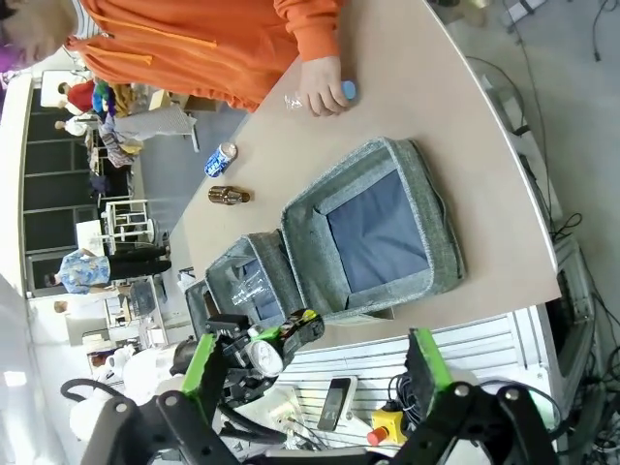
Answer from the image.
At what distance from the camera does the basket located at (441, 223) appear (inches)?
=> 17.5
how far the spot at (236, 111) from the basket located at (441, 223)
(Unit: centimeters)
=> 259.9
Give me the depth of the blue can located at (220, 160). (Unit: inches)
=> 36.8
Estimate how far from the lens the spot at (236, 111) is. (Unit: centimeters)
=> 270.1
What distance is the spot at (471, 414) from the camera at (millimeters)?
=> 91
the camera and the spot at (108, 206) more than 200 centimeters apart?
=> Yep.
